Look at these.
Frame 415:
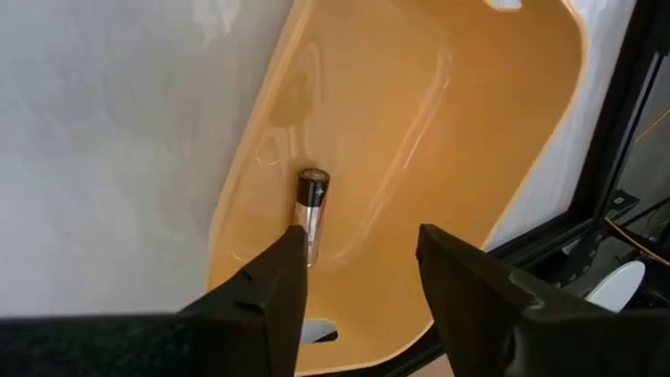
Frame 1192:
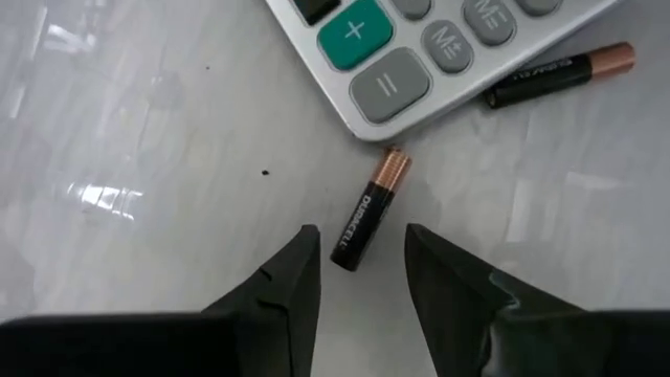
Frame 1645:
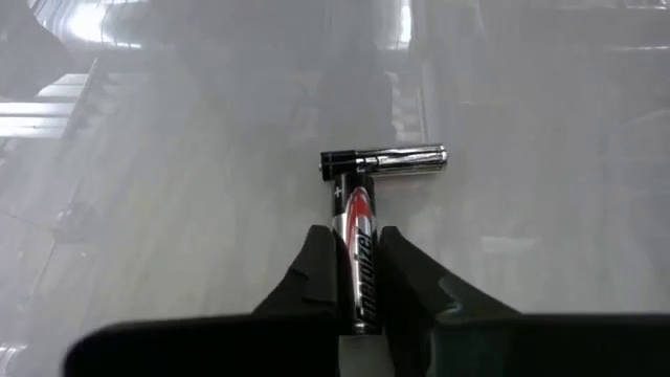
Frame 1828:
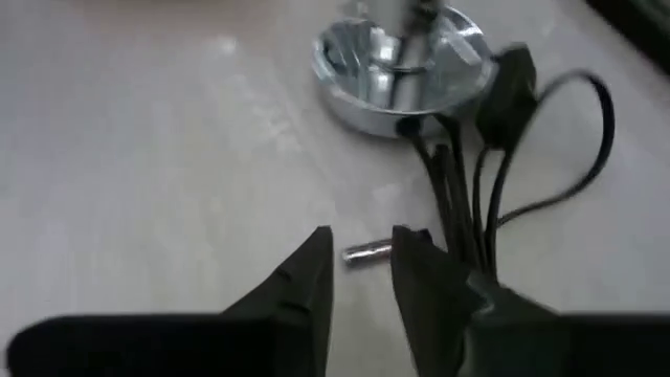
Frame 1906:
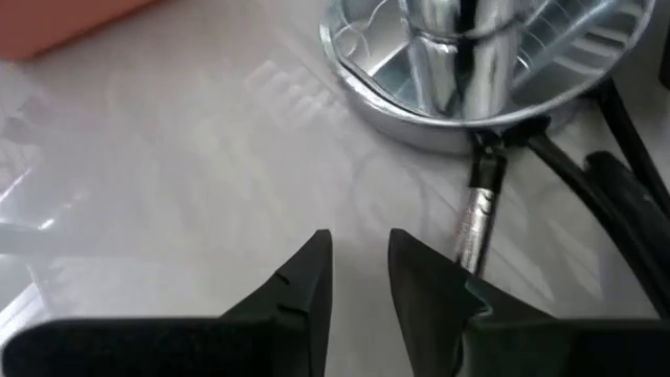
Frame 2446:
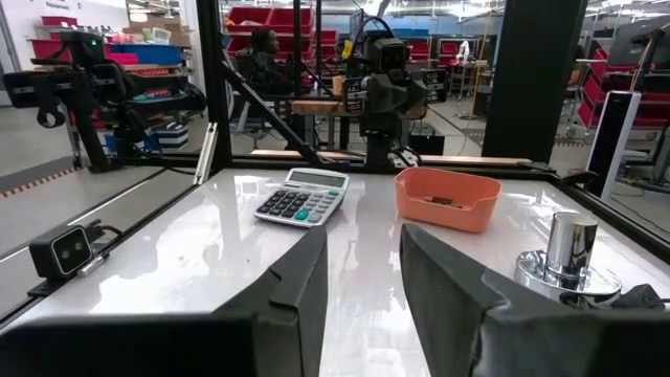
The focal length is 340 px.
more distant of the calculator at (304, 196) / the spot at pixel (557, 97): spot at pixel (557, 97)
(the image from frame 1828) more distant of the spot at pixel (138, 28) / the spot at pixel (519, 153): spot at pixel (138, 28)
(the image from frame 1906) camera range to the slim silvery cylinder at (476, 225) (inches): 4.0
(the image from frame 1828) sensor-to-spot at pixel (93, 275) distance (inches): 6.3
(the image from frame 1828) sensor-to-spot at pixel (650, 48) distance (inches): 8.9
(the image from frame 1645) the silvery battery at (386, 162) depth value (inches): 4.3
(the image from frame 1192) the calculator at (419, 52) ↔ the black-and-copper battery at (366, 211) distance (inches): 2.1
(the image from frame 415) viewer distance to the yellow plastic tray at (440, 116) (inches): 6.8
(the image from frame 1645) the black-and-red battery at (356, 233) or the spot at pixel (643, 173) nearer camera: black-and-red battery at (356, 233)
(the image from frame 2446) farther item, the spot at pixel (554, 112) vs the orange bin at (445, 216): spot at pixel (554, 112)
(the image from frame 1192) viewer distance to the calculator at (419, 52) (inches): 4.3
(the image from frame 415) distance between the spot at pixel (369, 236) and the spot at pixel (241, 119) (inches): 3.7
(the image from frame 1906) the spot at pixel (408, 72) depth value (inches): 4.3
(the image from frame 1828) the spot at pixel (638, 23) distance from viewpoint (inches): 9.1
